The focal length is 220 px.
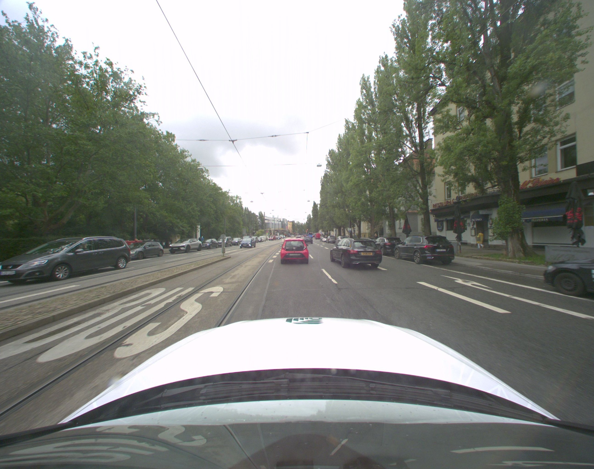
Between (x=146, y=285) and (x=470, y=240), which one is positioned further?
(x=470, y=240)

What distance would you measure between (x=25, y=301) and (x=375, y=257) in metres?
11.2

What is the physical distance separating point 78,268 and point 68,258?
1.93 ft

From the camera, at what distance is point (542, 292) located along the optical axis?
6.18m

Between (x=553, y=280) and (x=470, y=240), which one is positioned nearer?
(x=553, y=280)

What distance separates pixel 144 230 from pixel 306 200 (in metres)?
32.3

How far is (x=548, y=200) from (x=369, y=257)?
55.3ft

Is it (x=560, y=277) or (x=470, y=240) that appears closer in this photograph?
(x=560, y=277)

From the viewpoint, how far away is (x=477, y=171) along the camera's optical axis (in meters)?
15.3

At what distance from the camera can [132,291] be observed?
6309 millimetres

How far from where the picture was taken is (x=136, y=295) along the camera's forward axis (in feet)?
19.6

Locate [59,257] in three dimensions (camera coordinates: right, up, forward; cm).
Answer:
(-957, -97, 878)

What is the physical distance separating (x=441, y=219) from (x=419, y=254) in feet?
66.8

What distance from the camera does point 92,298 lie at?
5234mm

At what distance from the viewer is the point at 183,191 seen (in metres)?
51.1

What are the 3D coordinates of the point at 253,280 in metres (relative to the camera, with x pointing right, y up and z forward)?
(-1.68, -1.64, 7.83)

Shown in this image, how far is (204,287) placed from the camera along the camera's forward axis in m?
6.86

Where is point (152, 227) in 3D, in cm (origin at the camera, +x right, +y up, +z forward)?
(-2762, 102, 4136)

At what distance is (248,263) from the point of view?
12801mm

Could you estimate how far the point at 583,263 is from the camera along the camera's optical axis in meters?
5.57

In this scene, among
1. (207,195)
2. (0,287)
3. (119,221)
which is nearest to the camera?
(0,287)

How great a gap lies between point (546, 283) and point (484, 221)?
741 inches

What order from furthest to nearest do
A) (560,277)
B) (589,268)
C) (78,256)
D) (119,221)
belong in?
(119,221), (78,256), (560,277), (589,268)
